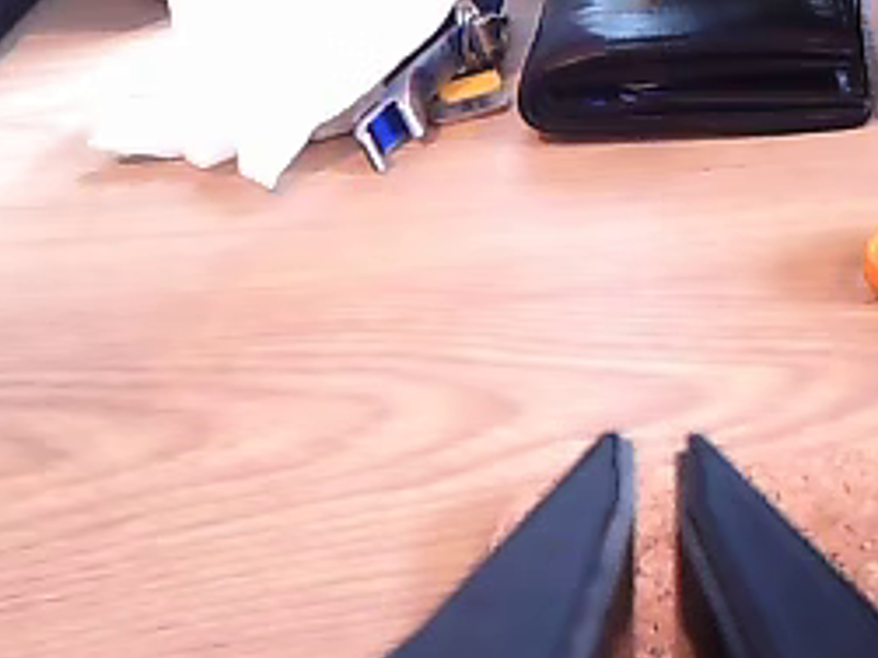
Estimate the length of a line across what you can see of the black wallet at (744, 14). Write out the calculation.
Actual size ≈ 9.0 cm
Edges: (540, 23), (865, 10)
Size in pixels = √((865 − 540)² + (23 − 10)²) = 325 px
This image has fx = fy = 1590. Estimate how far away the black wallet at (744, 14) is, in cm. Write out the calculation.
Distance from the camera = focal length × actual size / size in pixels = 1590 × 9.0 / 325 = 44.0 cm
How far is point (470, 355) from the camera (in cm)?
35.2
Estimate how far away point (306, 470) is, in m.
0.325
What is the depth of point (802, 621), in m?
0.097
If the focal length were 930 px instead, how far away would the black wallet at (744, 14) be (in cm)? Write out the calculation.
Distance from the camera = focal length × actual size / size in pixels = 930 × 9.0 / 325 = 25.8 cm
